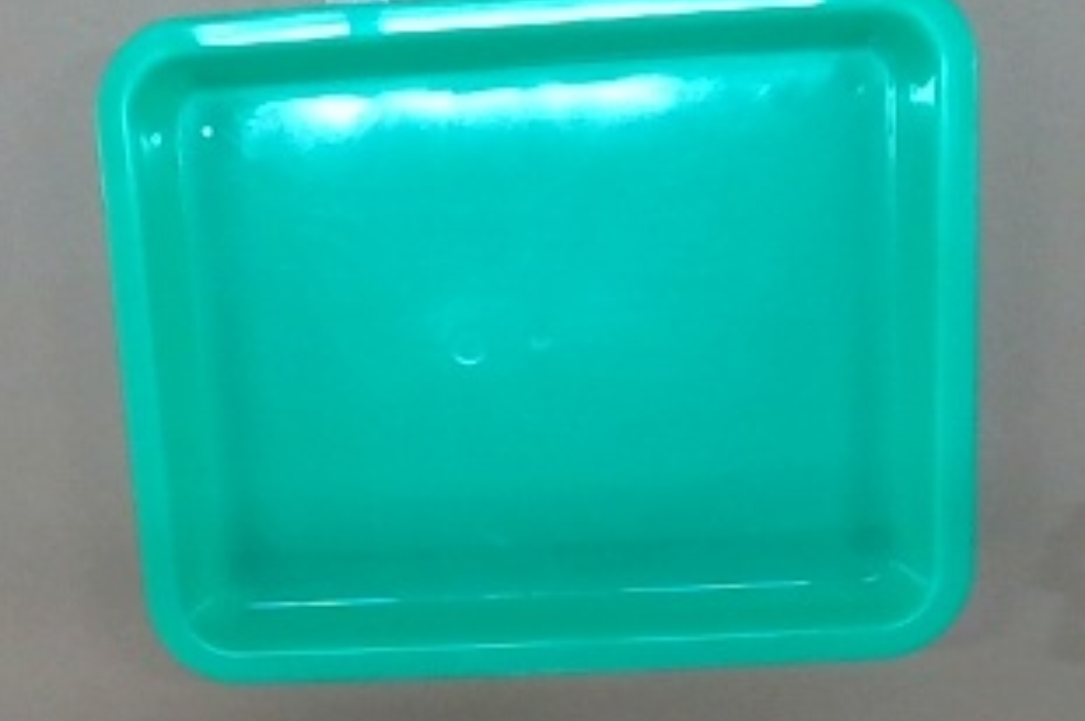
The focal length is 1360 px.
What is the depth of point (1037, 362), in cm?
55.2
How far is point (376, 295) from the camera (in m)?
0.558
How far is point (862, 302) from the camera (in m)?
0.550
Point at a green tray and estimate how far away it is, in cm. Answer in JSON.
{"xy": [544, 316], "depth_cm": 55.8}
